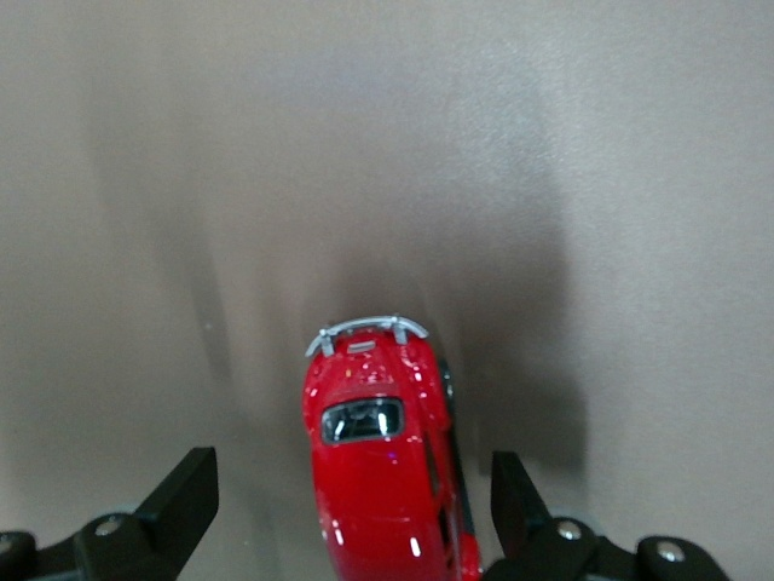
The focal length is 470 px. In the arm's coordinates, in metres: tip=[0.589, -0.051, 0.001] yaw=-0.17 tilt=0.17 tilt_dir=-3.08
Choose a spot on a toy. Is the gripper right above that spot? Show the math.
Toy: at (393, 511)
Where the gripper would land: (359, 462)
Gap right in the image ≈ 0.018 m
Gap up in the image ≈ 0.007 m (measured parallel to the ground, though from here the point appears below the landing spot)
Image right, in the arm's axes = (cos(yaw), sin(yaw)) = (cos(-0.17), sin(-0.17)) = (0.986, -0.169)
Image up, in the arm's axes = (-sin(yaw), cos(yaw)) = (0.169, 0.986)
Move = gap right × image right + gap up × image up = 0.018 × (0.986, -0.169) + 0.007 × (0.169, 0.986) = (0.019, 0.004) m
Target = tip + move = (0.589, -0.051) + (0.019, 0.004) = (0.608, -0.047) m
Length of the move = √(0.019² + 0.004²) = 0.019 m
Lined up (within 0.02 m)? 0.019 < 0.02, so yes
